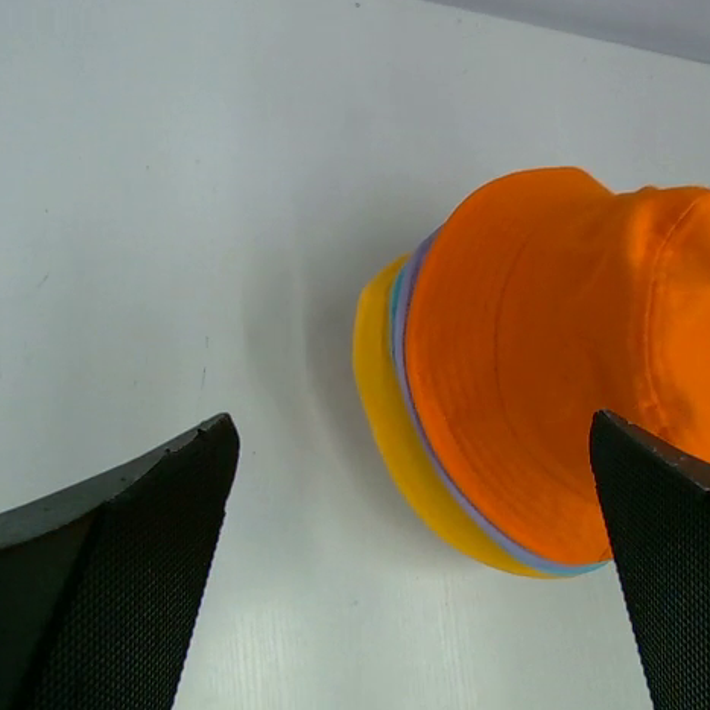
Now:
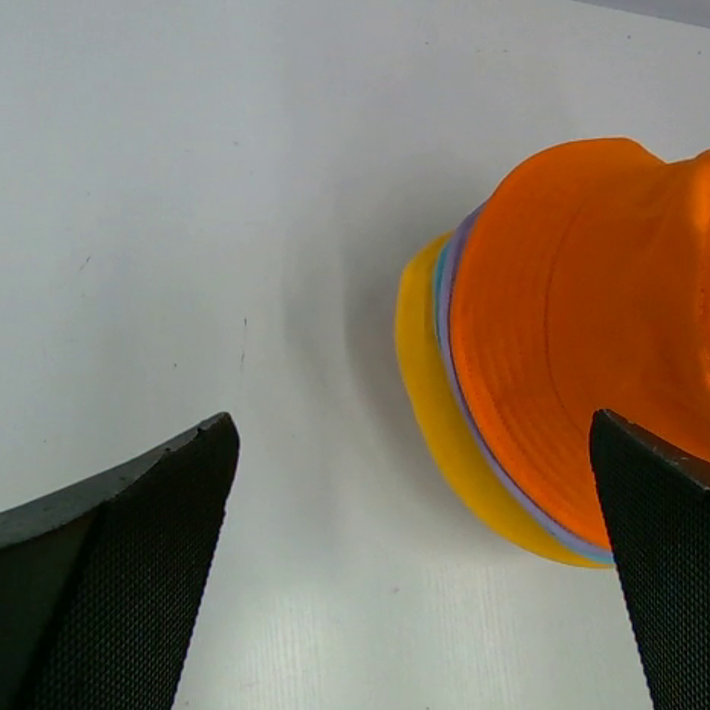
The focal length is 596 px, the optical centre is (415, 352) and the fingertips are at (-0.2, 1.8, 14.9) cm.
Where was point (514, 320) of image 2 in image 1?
[466, 344]
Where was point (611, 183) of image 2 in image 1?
[558, 214]
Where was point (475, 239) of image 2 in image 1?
[429, 265]
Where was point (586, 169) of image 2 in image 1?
[535, 199]
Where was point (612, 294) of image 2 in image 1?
[556, 323]
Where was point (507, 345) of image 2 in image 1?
[459, 369]
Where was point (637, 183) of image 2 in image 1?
[581, 216]
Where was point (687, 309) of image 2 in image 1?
[623, 340]
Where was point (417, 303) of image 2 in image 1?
[374, 324]
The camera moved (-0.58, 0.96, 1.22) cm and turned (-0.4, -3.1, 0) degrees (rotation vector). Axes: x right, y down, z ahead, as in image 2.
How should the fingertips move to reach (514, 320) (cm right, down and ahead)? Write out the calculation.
Same point in image 1: (466, 344)
Lens distortion: small
With the camera's turn undone = (466, 344) rotated by (0.4, 3.1, 0) degrees = (499, 340)
Parallax in y = 340 − 320 = 20 px
Pixels from centre = 340 − 352 = -12 px
Depth = (focal length × move down − pixels from centre × move ahead) / parallax = (596 × 0.96 − (-12) × 1.22) / 20 = (572.16 − (-14.64)) / 20 = 586.8 / 20 = 29.3 cm
Right of the camera = (x − centre x) × depth / focal length = (514 − 415) × 29.3 / 596 = 4.9 cm
Down from the camera = (y − centre y) × depth / focal length = (320 − 352) × 29.3 / 596 = -1.6 cm
From the fingertips = (right, down, depth) − fingertips = (4.9, -1.6, 29.3) − (-0.2, 1.8, 14.9) = (5.1, -3.4, 14.4) cm
Would the fingertips close on that exact spot? no
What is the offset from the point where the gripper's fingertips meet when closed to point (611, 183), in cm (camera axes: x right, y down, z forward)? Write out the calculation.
Same point in image 1: (558, 214)
Lens distortion: small
With the camera's turn undone = (558, 214) rotated by (0.4, 3.1, 0) degrees = (593, 208)
Parallax in y = 208 − 183 = 25 px
Pixels from centre = 208 − 352 = -144 px
Depth = (focal length × move down − pixels from centre × move ahead) / parallax = (596 × 0.96 − (-144) × 1.22) / 25 = (572.16 − (-175.68)) / 25 = 747.84 / 25 = 29.9 cm
Right of the camera = (x − centre x) × depth / focal length = (611 − 415) × 29.9 / 596 = 9.8 cm
Down from the camera = (y − centre y) × depth / focal length = (183 − 352) × 29.9 / 596 = -8.5 cm
From the fingertips = (right, down, depth) − fingertips = (9.8, -8.5, 29.9) − (-0.2, 1.8, 14.9) = (10.0, -10.3, 15.0) cm
Would the fingertips close on that exact spot? no
